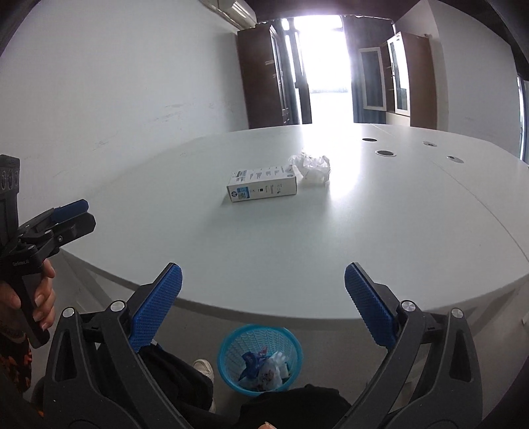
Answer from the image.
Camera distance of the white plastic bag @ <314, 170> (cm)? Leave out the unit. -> 35.7
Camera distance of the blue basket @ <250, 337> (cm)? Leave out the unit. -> 63.2
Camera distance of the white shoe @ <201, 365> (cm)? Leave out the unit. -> 63.5
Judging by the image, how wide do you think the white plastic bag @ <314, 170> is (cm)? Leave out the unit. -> 4.6
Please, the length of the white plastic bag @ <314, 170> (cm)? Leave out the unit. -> 7.2
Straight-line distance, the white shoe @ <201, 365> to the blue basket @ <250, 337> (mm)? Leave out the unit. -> 289
